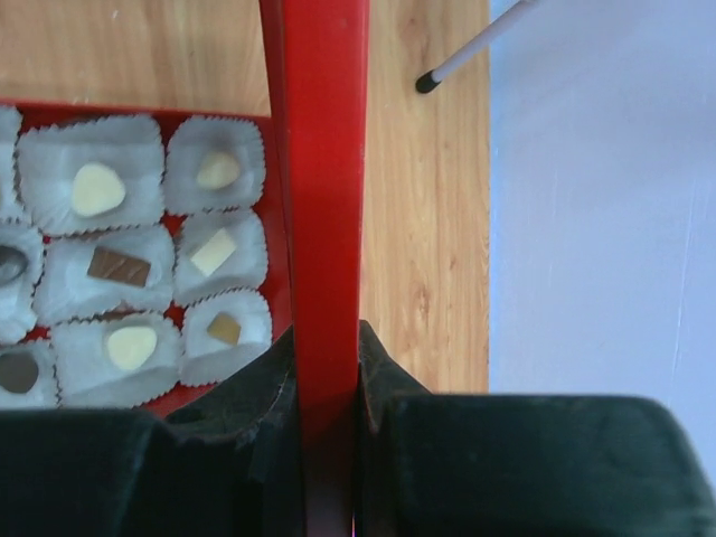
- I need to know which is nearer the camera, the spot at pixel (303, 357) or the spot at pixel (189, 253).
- The spot at pixel (303, 357) is closer to the camera.
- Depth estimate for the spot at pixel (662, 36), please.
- 49.9 cm from the camera.
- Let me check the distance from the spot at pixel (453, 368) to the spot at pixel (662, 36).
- About 45.2 cm apart.
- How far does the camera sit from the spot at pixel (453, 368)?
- That's 65.8 cm.
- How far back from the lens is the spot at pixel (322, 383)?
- It's roughly 9.0 cm from the lens.
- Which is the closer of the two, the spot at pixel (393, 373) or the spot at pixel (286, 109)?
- Pretty sure it's the spot at pixel (286, 109).
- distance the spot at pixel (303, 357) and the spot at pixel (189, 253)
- Roughly 30.9 cm.
